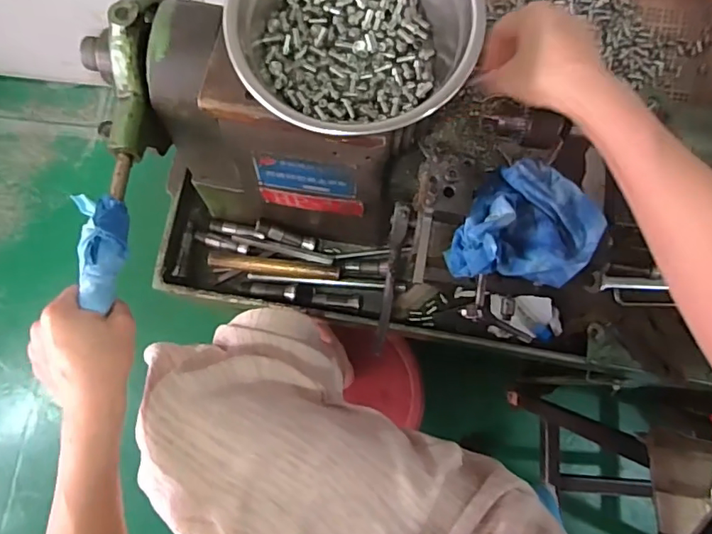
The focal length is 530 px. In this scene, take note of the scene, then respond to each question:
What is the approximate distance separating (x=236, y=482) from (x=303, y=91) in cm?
29.6

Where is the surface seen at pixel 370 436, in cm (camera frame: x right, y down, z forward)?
(1.3, 14.6, 45.3)

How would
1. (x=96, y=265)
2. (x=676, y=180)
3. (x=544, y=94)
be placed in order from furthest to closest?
(x=96, y=265) → (x=544, y=94) → (x=676, y=180)

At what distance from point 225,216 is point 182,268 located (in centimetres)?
8.7

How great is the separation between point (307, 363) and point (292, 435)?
0.345ft

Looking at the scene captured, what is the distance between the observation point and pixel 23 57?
156.1cm

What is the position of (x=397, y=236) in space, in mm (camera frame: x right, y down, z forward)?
(43, -31, 547)

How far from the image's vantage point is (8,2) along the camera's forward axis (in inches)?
58.11

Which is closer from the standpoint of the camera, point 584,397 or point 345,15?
point 345,15

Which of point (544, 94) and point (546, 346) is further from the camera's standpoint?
point (546, 346)

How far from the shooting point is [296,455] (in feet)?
1.35

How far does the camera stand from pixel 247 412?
0.42m

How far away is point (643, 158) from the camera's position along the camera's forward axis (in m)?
0.33

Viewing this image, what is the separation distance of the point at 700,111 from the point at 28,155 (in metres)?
1.66

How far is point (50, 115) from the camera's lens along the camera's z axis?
1568 mm

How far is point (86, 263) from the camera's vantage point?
41.5 centimetres

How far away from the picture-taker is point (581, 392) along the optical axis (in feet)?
4.25

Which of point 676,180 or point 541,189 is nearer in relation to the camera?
point 676,180

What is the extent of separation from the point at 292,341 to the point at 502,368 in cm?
81.2

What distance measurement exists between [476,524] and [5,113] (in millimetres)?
1701

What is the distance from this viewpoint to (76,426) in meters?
0.37

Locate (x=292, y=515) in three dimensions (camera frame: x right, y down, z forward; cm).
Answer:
(-4.8, 18.9, 40.0)

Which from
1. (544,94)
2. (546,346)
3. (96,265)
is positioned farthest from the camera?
(546,346)
